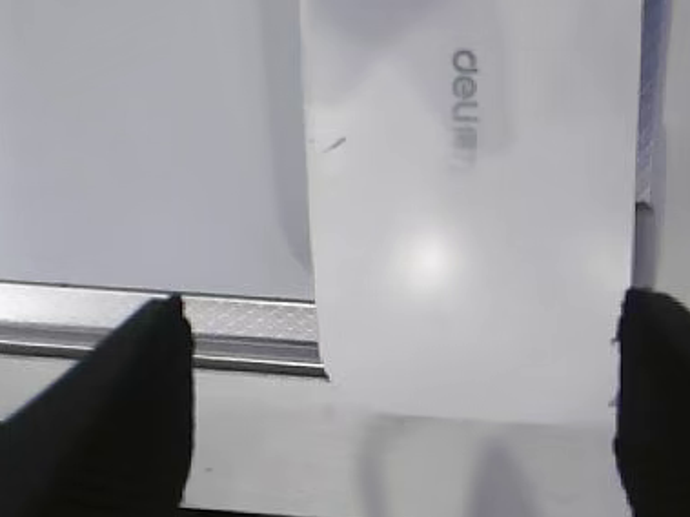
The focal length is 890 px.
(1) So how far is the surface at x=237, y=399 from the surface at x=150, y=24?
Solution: around 10.0 cm
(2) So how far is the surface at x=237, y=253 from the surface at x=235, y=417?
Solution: around 5.0 cm
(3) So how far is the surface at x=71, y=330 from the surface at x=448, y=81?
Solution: around 12.3 cm
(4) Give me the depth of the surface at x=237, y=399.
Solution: around 24.3 cm
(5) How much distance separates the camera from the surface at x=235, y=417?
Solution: around 24.5 cm
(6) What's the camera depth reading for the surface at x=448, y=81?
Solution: around 16.0 cm
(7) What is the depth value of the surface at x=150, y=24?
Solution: around 20.5 cm
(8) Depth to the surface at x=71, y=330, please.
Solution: around 23.2 cm
